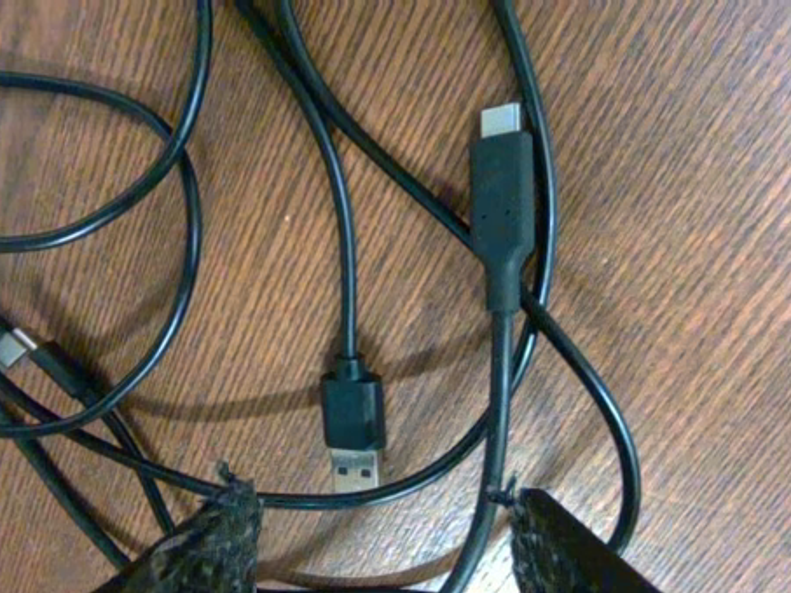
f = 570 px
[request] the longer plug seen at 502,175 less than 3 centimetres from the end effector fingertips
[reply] no
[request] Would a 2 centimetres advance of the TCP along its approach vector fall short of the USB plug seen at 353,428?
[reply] yes
